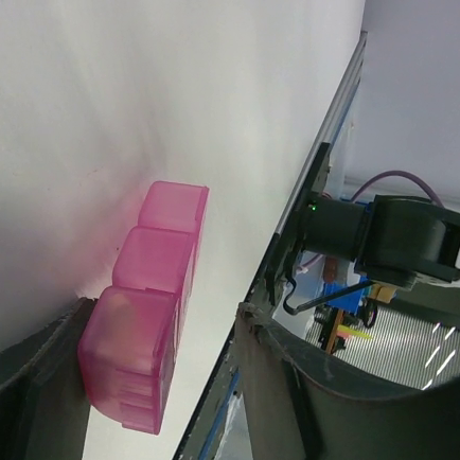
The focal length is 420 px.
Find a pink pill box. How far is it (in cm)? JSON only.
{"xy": [133, 334], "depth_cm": 11.6}
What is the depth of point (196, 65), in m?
0.176
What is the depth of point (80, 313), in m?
0.125
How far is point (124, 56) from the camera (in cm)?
13.3
